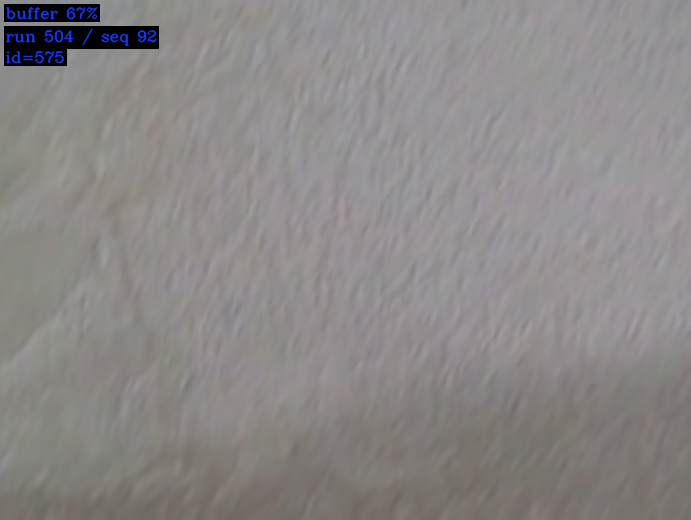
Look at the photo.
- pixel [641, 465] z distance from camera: 3.9in
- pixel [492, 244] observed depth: 4.1in
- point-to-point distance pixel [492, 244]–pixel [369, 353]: 0.6in
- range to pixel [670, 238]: 4.0in
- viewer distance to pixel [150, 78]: 4.3in
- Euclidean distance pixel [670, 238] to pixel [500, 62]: 1.0in
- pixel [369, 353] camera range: 4.0in
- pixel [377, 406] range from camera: 4.0in
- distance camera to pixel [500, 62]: 4.2in
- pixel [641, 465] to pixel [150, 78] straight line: 2.5in
